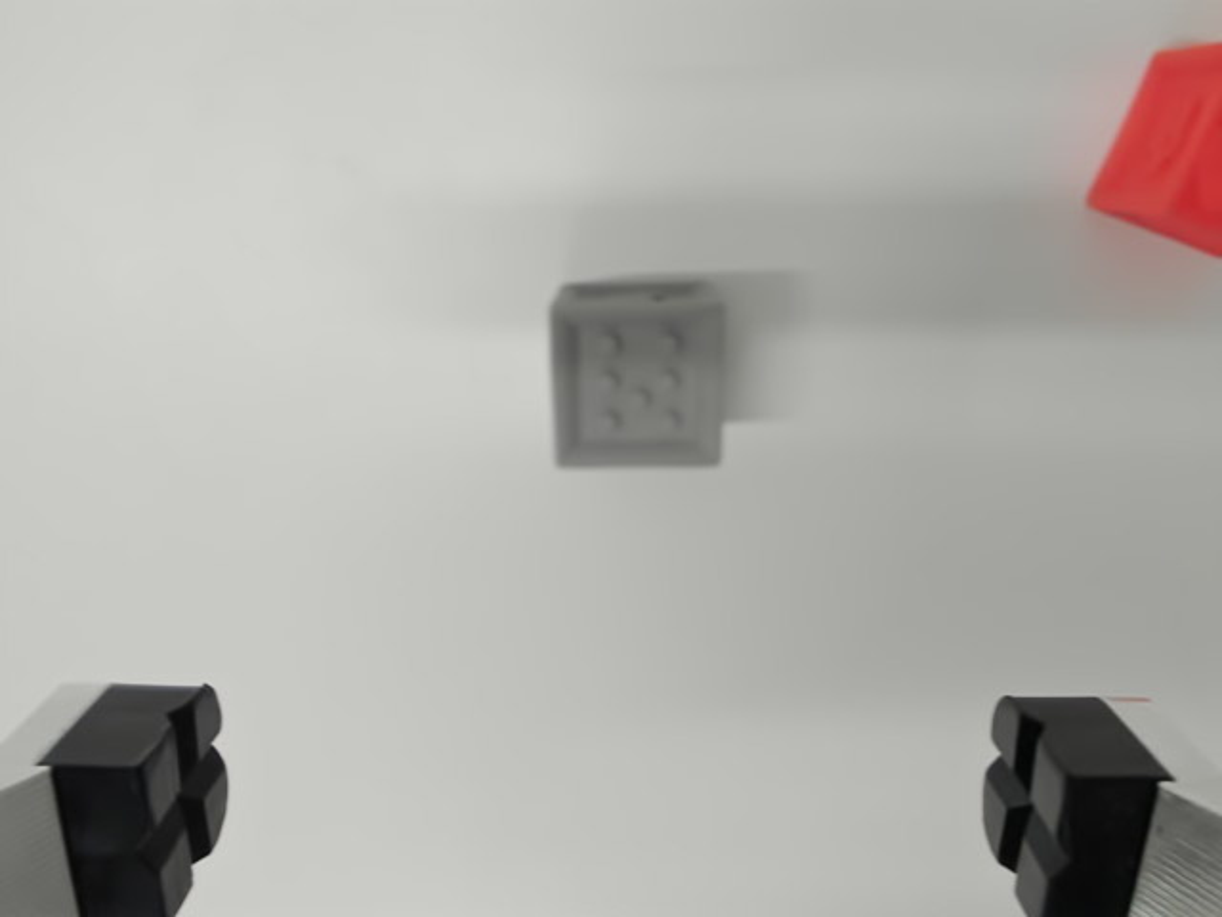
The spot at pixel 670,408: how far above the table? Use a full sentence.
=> Measured up from the table, the spot at pixel 670,408 is at 49 millimeters.
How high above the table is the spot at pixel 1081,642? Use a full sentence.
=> Measured up from the table, the spot at pixel 1081,642 is at 0 millimeters.
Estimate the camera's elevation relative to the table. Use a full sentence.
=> The lens's height over the table is 354 millimeters.
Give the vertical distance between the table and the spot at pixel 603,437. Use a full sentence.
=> The spot at pixel 603,437 is 50 millimeters above the table.
